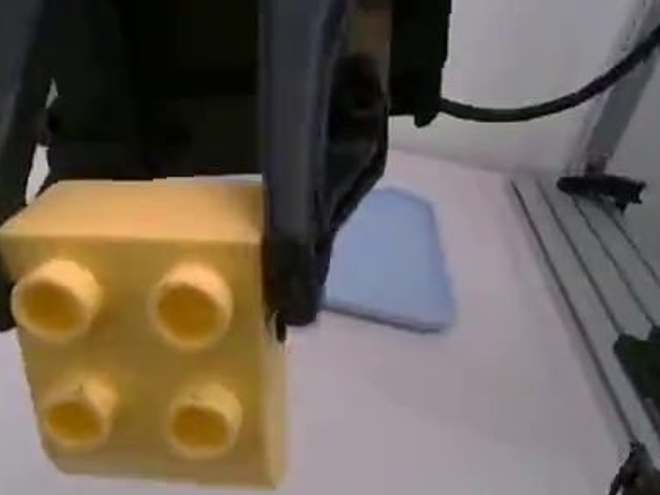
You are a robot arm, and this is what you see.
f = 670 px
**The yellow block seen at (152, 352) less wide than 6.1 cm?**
yep

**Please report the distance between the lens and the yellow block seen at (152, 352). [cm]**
It's 7.9 cm away.

